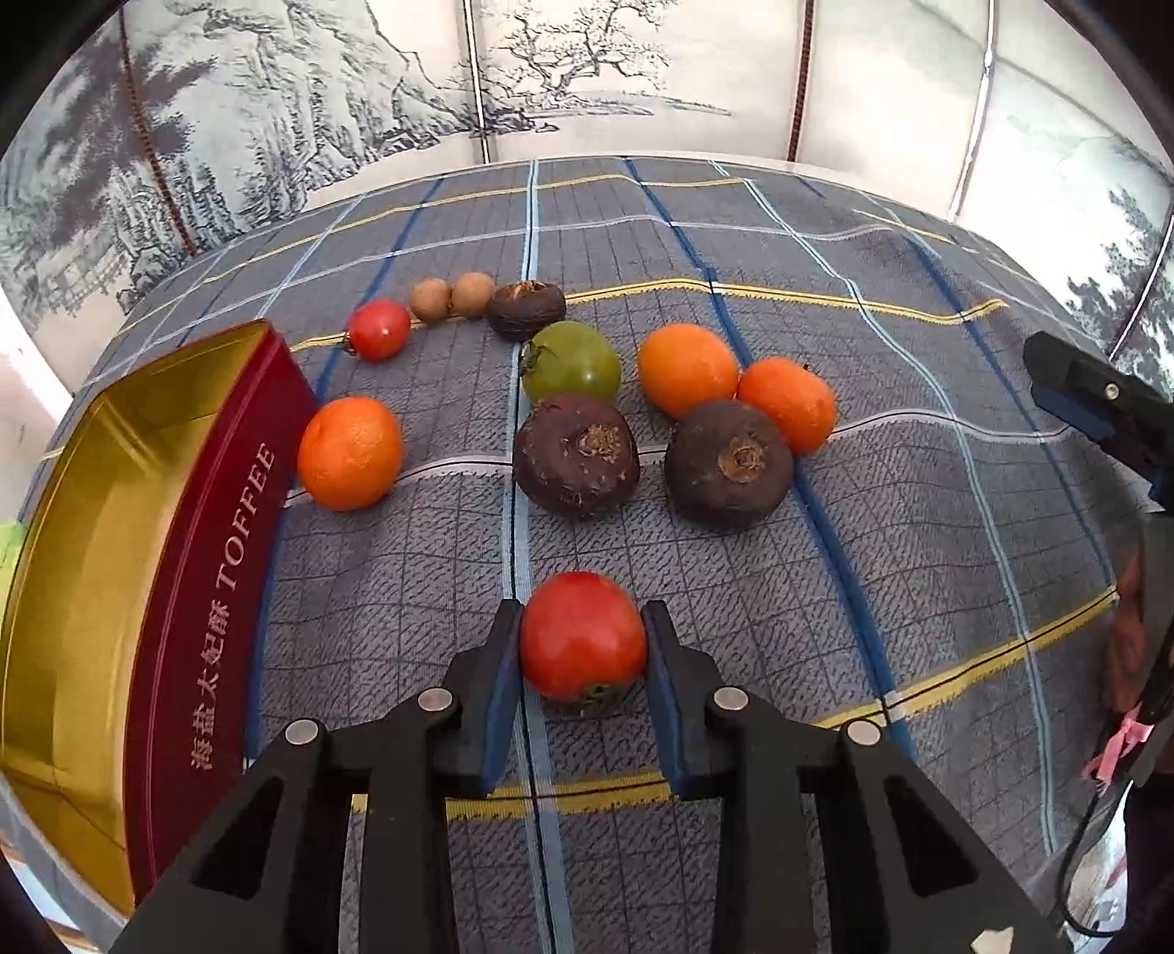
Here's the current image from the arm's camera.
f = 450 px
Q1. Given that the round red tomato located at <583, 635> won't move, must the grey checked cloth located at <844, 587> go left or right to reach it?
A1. left

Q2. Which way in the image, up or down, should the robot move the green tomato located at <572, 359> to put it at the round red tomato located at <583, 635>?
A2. down

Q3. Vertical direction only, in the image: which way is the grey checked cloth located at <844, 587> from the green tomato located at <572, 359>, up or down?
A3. down

